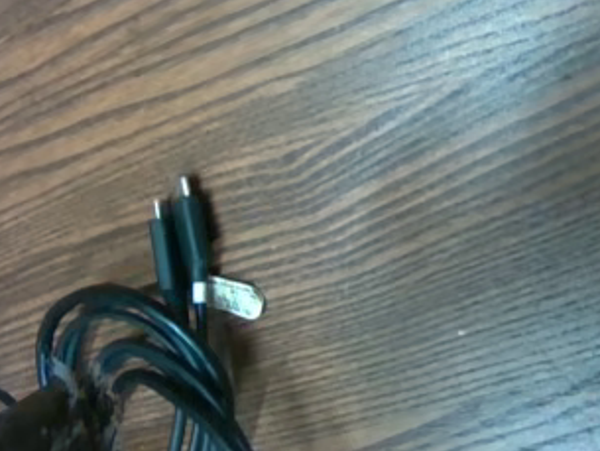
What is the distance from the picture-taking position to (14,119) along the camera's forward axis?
0.235 metres

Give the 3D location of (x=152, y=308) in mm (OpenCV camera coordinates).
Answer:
(-45, 25, 208)

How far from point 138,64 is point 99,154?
3.5 centimetres

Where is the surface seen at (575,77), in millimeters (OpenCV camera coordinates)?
(73, -39, 158)

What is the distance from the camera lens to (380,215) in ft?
0.623

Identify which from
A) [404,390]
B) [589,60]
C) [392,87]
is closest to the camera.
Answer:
[589,60]

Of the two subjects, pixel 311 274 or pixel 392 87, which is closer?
pixel 392 87

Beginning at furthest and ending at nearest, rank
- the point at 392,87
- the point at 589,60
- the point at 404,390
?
the point at 404,390, the point at 392,87, the point at 589,60

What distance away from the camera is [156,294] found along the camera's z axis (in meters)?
0.229

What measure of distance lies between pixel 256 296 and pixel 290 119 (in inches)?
2.33

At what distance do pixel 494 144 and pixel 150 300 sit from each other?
11.6 centimetres

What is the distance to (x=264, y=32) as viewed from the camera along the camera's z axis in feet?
0.623

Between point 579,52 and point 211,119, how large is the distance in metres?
0.112

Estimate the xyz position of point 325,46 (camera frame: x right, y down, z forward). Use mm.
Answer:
(8, -52, 183)

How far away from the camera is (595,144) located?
6.32 inches

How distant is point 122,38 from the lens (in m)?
0.210

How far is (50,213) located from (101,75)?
0.055m

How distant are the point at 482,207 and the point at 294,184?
2.29 inches

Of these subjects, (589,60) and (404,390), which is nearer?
(589,60)

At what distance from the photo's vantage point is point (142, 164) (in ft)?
0.717

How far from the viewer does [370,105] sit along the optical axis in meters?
0.183

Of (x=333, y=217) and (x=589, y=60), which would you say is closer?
(x=589, y=60)

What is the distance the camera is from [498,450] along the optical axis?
0.636 feet
